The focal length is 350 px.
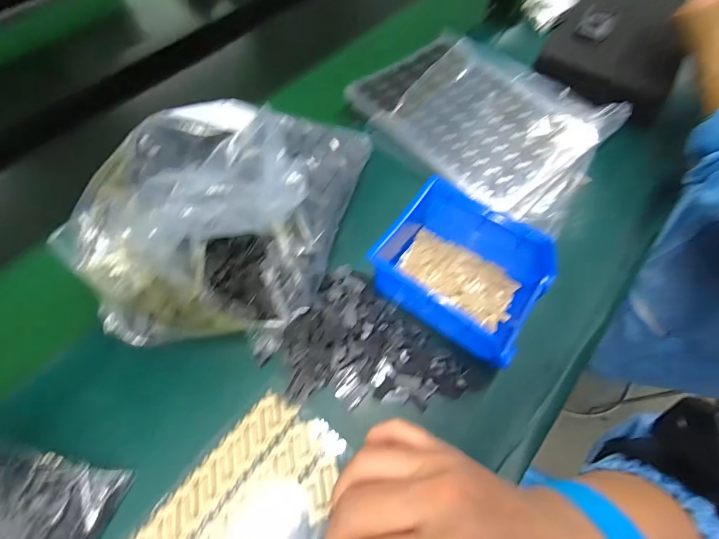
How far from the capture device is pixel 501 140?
16.42 inches

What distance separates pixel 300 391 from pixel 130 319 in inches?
6.02

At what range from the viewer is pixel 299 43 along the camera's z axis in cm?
68.1

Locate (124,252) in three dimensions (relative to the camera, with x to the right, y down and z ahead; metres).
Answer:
(-0.174, -0.013, 0.258)

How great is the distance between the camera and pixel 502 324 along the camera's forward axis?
31.7 cm

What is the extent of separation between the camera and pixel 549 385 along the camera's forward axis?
11.66 inches

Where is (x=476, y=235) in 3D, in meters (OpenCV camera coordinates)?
(0.117, -0.034, 0.347)

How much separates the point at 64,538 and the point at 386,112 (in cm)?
47.9

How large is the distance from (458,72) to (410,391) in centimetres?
41.2

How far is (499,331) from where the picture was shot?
0.311 m

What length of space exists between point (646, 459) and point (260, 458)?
10.15 inches

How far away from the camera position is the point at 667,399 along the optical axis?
68.0 centimetres

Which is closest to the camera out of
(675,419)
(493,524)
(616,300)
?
(493,524)

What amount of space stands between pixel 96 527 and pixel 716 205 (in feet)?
2.034

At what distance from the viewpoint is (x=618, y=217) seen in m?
0.400

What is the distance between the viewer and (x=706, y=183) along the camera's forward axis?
35.9 cm

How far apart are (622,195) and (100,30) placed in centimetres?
88.6

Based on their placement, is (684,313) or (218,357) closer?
(218,357)

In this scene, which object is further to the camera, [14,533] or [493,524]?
[14,533]

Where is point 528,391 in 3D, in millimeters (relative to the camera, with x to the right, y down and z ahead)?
(145, 104, 298)

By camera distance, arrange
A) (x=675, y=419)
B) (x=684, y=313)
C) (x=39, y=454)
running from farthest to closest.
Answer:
(x=684, y=313) → (x=39, y=454) → (x=675, y=419)

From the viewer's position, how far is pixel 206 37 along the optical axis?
1.870ft
